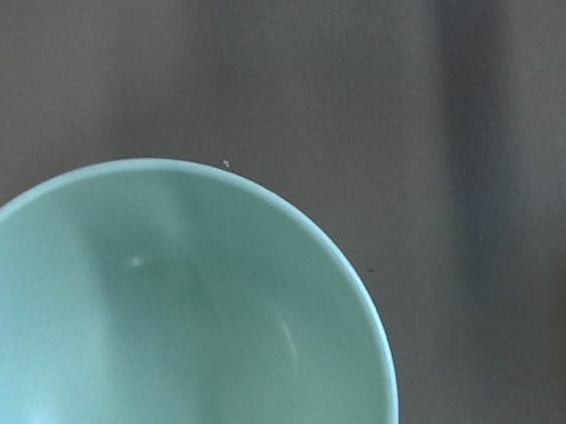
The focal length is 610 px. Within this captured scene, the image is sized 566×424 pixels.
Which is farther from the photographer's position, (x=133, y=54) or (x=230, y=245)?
(x=133, y=54)

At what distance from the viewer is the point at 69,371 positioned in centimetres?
21.2

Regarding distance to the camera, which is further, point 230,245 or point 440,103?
point 440,103

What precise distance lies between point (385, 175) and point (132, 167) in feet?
0.301

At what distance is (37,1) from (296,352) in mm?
163

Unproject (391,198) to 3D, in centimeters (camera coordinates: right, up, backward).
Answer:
(3.9, 0.5, -22.0)

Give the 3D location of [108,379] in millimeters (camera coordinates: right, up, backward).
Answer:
(-62, -60, -217)

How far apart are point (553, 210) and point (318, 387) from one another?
104 mm

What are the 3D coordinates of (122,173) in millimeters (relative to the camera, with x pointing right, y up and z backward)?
(-46, 11, -176)

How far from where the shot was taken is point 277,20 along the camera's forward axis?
9.08 inches

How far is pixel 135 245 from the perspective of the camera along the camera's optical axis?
8.15 inches

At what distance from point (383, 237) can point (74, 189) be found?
0.345 ft

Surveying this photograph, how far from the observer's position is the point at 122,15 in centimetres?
23.5

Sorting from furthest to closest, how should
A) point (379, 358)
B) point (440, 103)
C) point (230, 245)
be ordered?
point (440, 103) > point (230, 245) > point (379, 358)

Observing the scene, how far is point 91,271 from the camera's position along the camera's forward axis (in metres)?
0.207

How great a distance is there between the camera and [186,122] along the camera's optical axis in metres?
0.228

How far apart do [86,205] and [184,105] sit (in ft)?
0.205

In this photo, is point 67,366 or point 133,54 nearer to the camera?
point 67,366

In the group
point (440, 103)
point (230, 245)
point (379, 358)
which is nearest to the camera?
point (379, 358)

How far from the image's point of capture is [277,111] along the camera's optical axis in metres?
0.226

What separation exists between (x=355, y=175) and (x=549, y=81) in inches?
3.06

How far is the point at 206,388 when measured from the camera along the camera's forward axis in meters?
0.215

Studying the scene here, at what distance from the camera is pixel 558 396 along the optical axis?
20.7 centimetres
